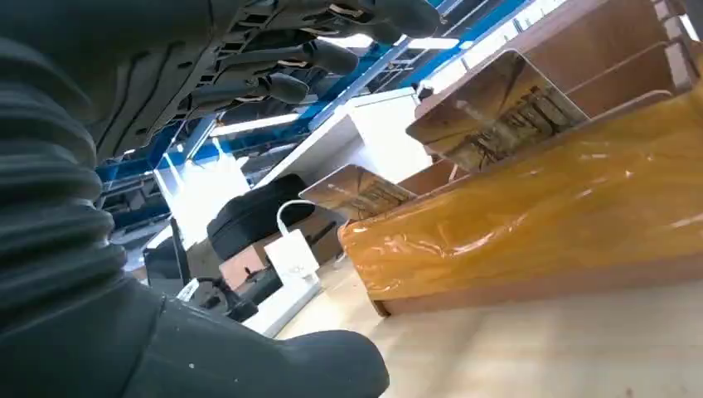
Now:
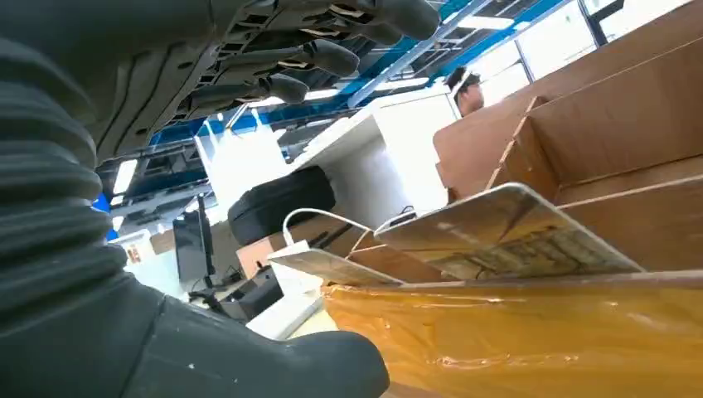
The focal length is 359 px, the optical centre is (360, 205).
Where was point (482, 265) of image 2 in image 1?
[485, 148]
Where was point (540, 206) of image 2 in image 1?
[526, 66]
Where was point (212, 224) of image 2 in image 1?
[187, 249]
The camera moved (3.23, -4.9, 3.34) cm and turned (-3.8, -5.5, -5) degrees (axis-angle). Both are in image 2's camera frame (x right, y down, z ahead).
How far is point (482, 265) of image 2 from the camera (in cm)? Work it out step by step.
In image 1: (485, 148)
Lens distortion: small
Corrected for the turn = (485, 148) rotated by (3.8, 5.5, 5) degrees = (533, 134)
Disparity in y = 134 - 265 = -131 px
Pixels from centre = 134 - 205 = -71 px
Depth = (focal length * move down - pixels from centre * move ahead) / disparity = (359 * (-4.9) - (-71) * 3.34) / (-131) = (-1759.1 - (-237.14)) / (-131) = -1521.96 / (-131) = 11.6 cm
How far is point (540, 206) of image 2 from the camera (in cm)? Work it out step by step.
In image 1: (526, 66)
Lens distortion: small
Corrected for the turn = (526, 66) rotated by (3.8, 5.5, 5) degrees = (589, 47)
Disparity in y = 47 - 206 = -159 px
Pixels from centre = 47 - 205 = -158 px
Depth = (focal length * move down - pixels from centre * move ahead) / disparity = (359 * (-4.9) - (-158) * 3.34) / (-159) = (-1759.1 - (-527.72)) / (-159) = -1231.38 / (-159) = 7.7 cm
